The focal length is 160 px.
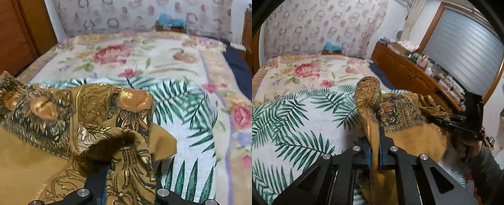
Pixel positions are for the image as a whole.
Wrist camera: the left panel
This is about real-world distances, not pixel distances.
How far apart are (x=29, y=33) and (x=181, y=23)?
143.2 centimetres

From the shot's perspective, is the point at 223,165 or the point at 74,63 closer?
the point at 223,165

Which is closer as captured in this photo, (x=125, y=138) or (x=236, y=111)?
(x=125, y=138)

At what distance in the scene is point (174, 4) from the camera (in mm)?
1410

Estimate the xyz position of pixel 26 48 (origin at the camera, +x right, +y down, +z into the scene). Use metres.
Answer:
(-0.798, -0.465, 1.062)

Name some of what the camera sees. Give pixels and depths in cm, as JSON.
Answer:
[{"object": "floral blanket", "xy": [149, 55], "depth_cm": 85.0}, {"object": "small blue box", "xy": [171, 22], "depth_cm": 145.3}]

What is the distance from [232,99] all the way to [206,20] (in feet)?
4.283

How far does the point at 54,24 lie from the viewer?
186.2 cm

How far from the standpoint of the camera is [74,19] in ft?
5.790

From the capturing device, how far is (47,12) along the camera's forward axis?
1.717 metres

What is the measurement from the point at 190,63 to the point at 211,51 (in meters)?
0.251

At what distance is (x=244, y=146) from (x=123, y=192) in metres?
0.492

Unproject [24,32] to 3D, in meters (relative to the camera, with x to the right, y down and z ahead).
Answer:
(-0.808, -0.596, 0.998)

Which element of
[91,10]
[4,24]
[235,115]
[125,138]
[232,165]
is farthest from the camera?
[91,10]

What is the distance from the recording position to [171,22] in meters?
1.450

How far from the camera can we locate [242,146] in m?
0.384

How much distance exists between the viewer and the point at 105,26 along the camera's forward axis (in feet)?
5.824

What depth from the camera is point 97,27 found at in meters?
1.800
